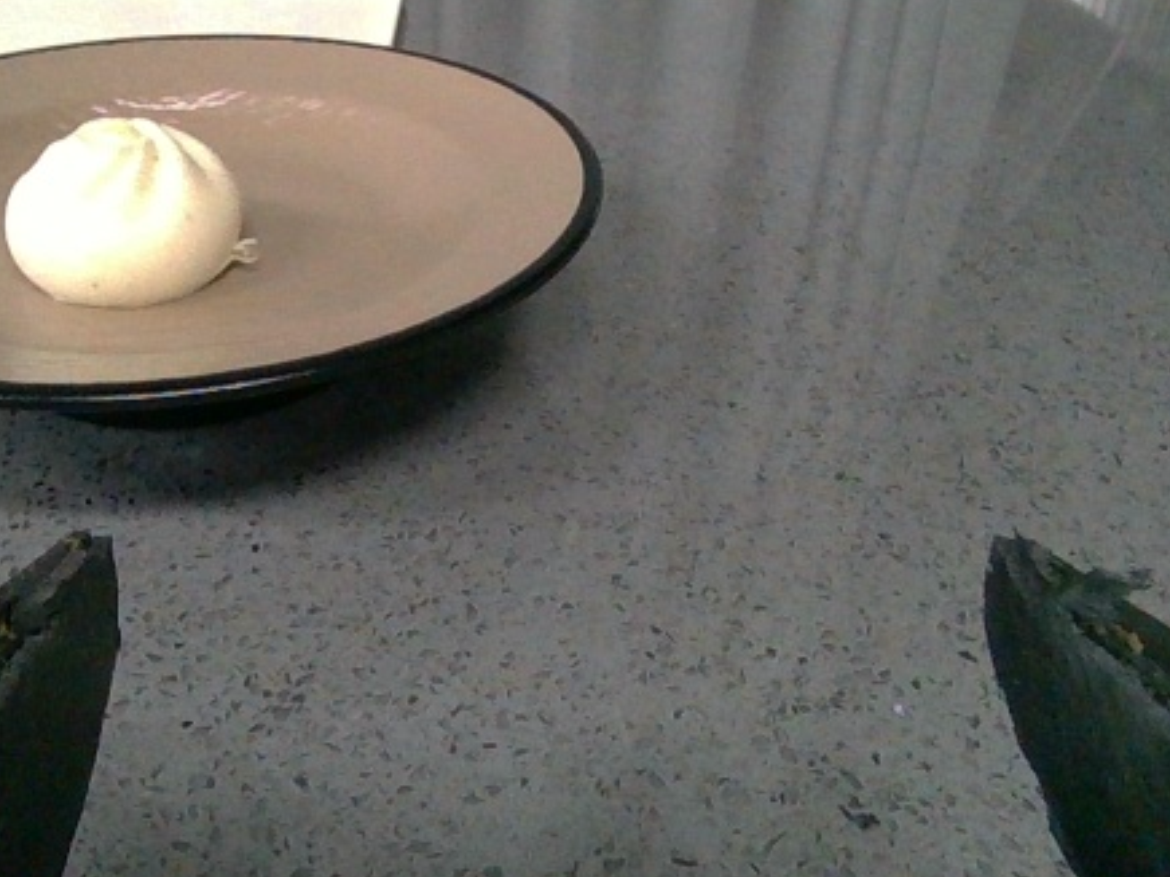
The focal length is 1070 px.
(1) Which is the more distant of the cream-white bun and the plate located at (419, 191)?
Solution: plate
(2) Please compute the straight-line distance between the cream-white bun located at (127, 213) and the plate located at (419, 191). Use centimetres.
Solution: 9.3
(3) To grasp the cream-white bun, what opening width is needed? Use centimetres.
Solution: 5.7
